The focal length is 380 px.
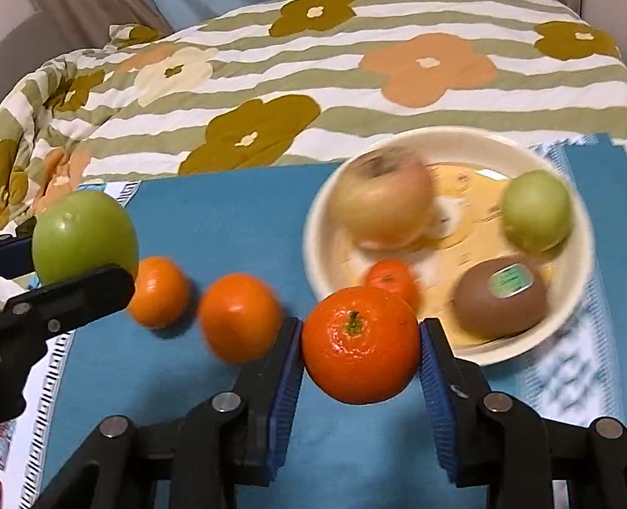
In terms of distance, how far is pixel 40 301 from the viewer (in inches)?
4.03

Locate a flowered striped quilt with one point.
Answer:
[358, 72]

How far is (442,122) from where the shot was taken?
616 mm

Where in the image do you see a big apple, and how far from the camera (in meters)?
[384, 198], 0.232 meters

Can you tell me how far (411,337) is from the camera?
103 millimetres

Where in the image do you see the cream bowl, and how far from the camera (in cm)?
[317, 270], 25.0 cm

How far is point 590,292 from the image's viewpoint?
0.218 meters

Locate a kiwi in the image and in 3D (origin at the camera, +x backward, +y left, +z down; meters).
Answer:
[499, 300], at (-0.199, -0.106, 0.028)

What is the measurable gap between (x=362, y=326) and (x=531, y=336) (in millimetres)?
144

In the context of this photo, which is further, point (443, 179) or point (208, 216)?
point (208, 216)

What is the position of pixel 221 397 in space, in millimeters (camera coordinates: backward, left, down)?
(-83, 22, 33)

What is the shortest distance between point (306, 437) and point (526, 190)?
0.717ft

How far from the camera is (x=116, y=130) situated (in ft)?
3.009

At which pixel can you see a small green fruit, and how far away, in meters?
[535, 211], 0.216 meters

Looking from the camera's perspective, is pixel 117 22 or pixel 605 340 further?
pixel 117 22

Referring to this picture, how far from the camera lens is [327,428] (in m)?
0.226

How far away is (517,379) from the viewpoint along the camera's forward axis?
0.682 ft

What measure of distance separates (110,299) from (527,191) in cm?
24.5

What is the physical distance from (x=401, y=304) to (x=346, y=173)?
16.4 cm

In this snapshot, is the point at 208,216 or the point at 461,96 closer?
the point at 208,216

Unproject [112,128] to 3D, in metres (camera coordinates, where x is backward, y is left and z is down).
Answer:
(-0.929, 0.581, -0.345)

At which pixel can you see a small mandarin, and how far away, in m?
(392, 279), 0.231 m

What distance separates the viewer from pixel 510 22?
73.7 cm
